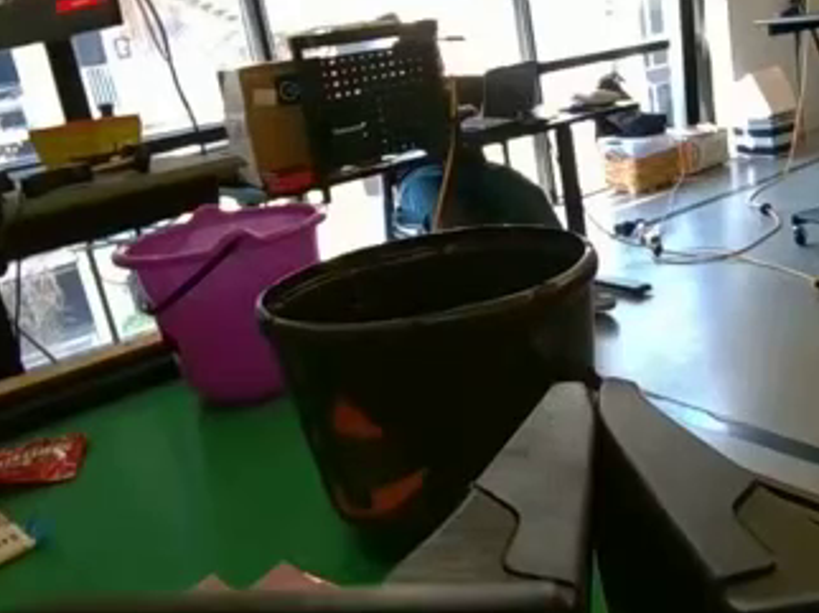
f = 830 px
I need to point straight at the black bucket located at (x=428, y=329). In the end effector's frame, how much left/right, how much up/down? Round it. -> Left 2 inches and down 4 inches.
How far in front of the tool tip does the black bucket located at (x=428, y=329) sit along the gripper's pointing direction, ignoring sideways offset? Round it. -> 9 inches.
